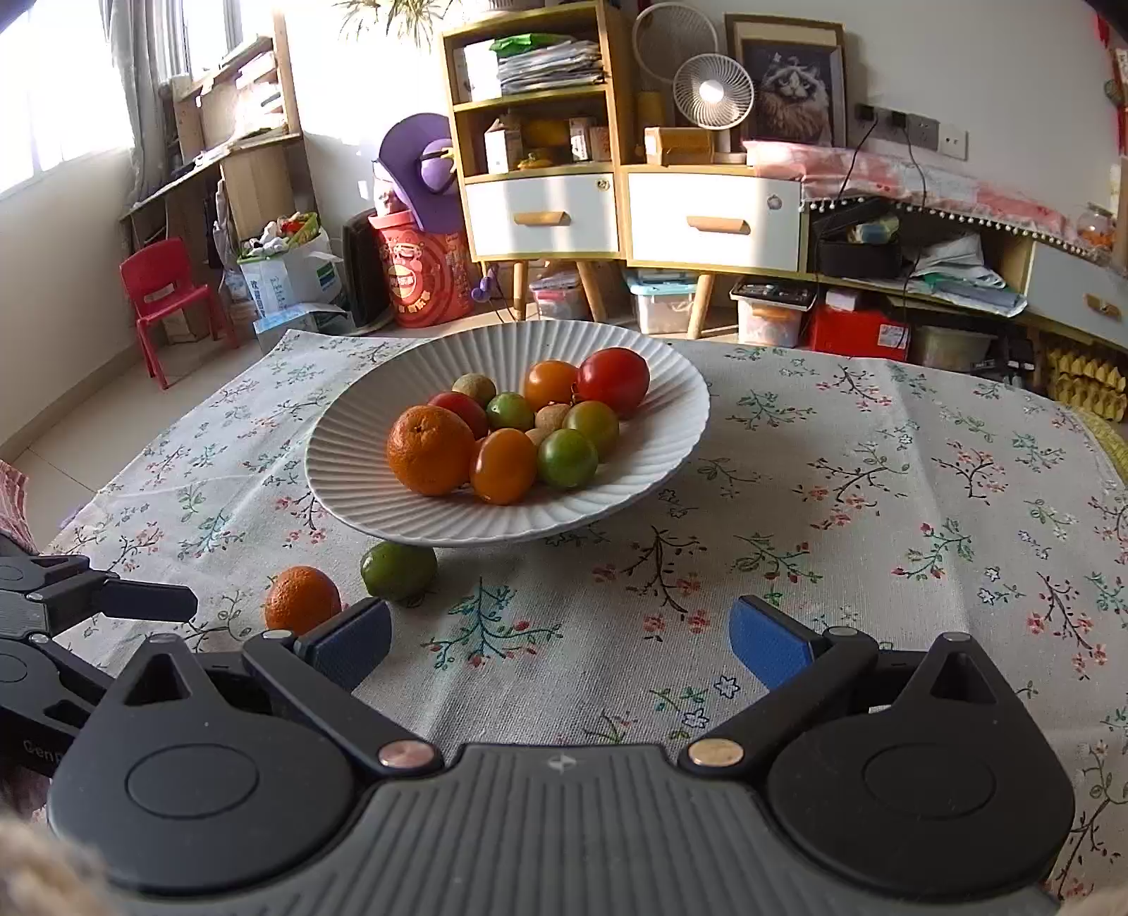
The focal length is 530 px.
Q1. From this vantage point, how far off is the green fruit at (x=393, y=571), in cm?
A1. The depth is 20.6 cm.

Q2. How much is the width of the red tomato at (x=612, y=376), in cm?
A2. I'd estimate 3.5 cm.

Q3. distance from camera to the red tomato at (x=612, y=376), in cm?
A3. Its depth is about 25.3 cm.

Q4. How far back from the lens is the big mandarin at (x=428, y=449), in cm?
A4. It's roughly 22.1 cm from the lens.

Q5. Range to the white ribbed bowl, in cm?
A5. Maybe 23.4 cm.

